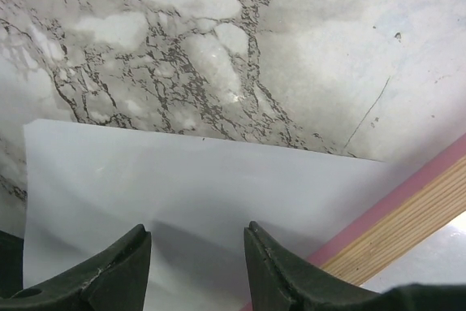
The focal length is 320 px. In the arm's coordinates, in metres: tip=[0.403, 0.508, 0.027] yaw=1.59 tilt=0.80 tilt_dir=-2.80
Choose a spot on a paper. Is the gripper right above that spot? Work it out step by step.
Paper: pixel (101, 181)
Where the gripper would land: (204, 223)
Gap right in the picture ~ -0.057 m
Gap up in the picture ~ 0.020 m
Picture right, in the arm's axes = (cos(yaw), sin(yaw)) = (cos(1.59), sin(1.59)) = (-0.019, 1.000)
Picture up, in the arm's axes = (-sin(yaw), cos(yaw)) = (-1.000, -0.019)
Move = gap right * picture right + gap up * picture up = -0.057 * (-0.019, 1.000) + 0.020 * (-1.000, -0.019) = (-0.019, -0.057) m
New position = tip + move = (0.403, 0.508) + (-0.019, -0.057) = (0.384, 0.451) m
Length of the move = sqrt((-0.019)**2 + (-0.057)**2) = 0.060 m
Lined up (within 0.02 m)? 0.060 >= 0.02, so no
